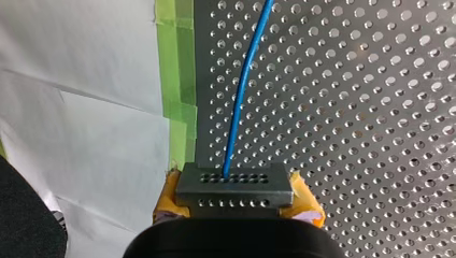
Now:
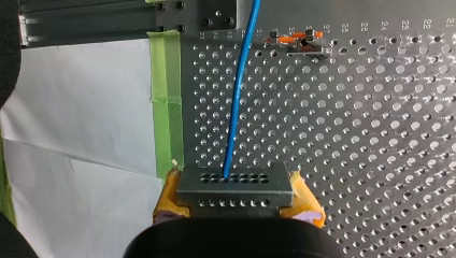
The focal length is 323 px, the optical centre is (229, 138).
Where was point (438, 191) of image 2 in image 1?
out of view
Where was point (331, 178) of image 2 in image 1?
[374, 129]
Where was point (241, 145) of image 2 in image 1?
[266, 85]
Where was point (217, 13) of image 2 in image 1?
out of view
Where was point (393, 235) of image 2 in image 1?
[435, 193]
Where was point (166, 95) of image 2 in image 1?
[174, 16]
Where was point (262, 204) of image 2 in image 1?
moved
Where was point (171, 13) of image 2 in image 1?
out of view
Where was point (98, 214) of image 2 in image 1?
[97, 152]
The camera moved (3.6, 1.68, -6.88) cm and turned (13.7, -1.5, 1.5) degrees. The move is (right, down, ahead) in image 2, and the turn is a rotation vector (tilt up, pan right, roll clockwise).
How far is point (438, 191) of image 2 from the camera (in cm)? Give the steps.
Match in image 1: out of view, so can't triangulate
Depth ~ 35.8 cm
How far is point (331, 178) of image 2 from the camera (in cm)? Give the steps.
Match in image 1: (374, 129)
Lens distortion: small
Without the rotation = (374, 129) rotated by (-13.7, 1.5, -1.5) degrees = (388, 204)
Disparity in x = 388 - 331 = 57 px
Pixels from centre = 388 - 229 = 159 px
Depth = (focal length * move right - pixels from centre * move ahead) / disparity = (323 * 3.6 - 159 * (-6.88)) / 57 = (1162.8 - (-1093.92)) / 57 = 2256.72 / 57 = 39.6 cm
